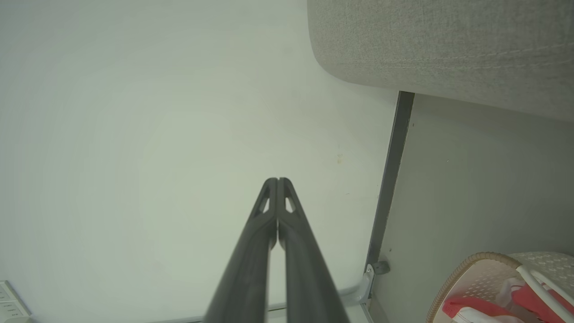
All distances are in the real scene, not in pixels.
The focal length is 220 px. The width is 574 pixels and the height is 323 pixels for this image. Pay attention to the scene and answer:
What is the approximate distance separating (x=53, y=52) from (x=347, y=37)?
59.2 centimetres

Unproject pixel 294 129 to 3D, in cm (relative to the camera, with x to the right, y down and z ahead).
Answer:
(2.1, -13.8, 61.5)

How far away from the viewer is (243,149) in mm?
615

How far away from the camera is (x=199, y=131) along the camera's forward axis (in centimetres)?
57.1

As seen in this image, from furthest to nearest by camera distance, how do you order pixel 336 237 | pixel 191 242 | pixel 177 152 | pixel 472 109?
pixel 336 237 > pixel 191 242 > pixel 177 152 > pixel 472 109

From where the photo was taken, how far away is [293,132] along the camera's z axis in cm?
61.8

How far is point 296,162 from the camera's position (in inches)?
26.13

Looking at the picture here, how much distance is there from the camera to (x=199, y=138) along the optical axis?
58.0 cm

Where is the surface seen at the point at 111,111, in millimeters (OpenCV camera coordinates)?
(-414, -158, 507)

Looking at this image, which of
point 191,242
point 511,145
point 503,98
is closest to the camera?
point 503,98

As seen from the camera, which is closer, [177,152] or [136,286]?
[177,152]

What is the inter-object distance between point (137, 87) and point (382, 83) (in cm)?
51.9

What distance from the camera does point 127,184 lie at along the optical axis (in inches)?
23.44

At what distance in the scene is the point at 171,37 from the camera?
46.5 centimetres

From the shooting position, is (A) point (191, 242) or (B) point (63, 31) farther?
(A) point (191, 242)

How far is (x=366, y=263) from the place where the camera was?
3.095 ft

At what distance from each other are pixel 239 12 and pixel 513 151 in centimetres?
61.8

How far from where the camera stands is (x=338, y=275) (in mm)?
950

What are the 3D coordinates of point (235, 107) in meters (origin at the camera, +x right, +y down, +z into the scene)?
(-0.132, -0.181, 0.559)

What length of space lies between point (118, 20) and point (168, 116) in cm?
21.1

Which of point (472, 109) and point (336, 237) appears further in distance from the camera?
point (336, 237)

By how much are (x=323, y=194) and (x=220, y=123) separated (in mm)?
389

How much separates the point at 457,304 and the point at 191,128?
0.682m
